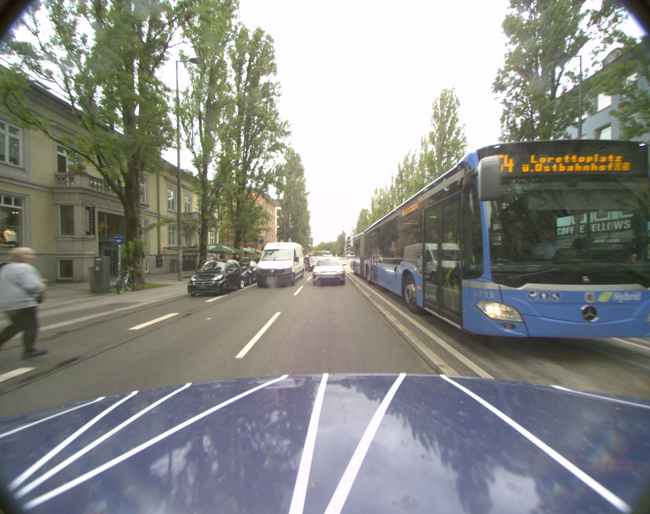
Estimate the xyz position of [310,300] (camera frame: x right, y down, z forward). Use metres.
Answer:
(-0.60, 1.57, 8.71)

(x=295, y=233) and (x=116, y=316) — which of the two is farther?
(x=295, y=233)

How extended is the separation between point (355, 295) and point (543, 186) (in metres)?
7.02

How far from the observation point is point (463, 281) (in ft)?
10.9

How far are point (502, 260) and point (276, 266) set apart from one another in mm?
9596

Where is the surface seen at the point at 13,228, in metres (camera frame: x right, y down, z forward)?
(-17.07, -1.71, 12.46)

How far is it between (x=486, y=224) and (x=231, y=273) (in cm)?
948

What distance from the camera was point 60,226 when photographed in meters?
13.7

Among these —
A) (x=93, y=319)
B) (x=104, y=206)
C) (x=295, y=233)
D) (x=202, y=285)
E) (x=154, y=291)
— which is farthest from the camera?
(x=295, y=233)

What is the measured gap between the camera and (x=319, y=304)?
26.4 ft

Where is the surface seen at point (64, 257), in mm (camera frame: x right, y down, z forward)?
(-15515, -134, 13519)

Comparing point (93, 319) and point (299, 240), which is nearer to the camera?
point (93, 319)

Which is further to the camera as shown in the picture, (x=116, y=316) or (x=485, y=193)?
(x=116, y=316)

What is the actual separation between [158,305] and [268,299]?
3.87m

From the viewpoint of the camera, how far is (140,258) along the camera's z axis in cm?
1175

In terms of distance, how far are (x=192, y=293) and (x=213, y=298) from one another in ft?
2.74

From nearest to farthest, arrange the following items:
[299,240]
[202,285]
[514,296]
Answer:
[514,296] < [202,285] < [299,240]

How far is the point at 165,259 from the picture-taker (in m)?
22.5

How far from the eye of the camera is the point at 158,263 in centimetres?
2158

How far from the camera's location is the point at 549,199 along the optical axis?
10.0ft

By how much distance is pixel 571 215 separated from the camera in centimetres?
342

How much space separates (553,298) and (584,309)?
0.39m

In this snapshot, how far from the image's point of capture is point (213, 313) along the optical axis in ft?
23.2
